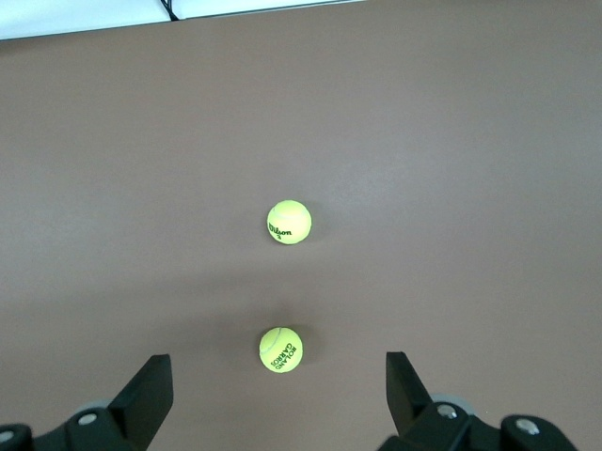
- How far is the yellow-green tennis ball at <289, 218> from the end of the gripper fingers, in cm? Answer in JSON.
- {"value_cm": 38.2}
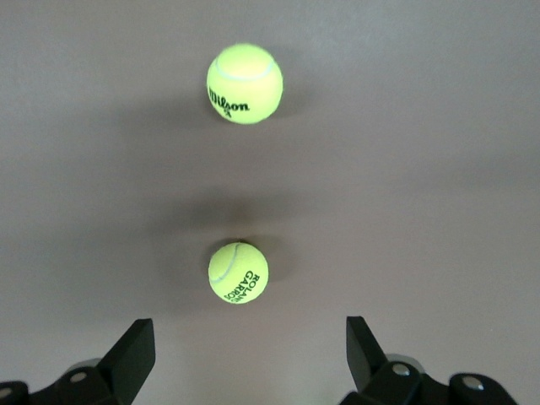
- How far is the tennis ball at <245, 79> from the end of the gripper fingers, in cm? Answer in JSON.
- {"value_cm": 19.1}
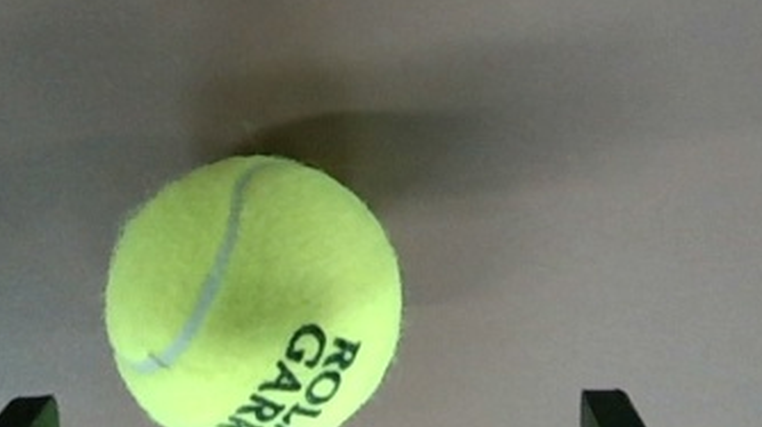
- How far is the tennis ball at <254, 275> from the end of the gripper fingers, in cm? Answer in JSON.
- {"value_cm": 2.8}
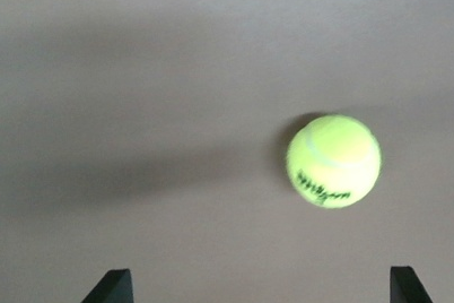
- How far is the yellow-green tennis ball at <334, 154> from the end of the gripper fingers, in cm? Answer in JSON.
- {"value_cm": 14.7}
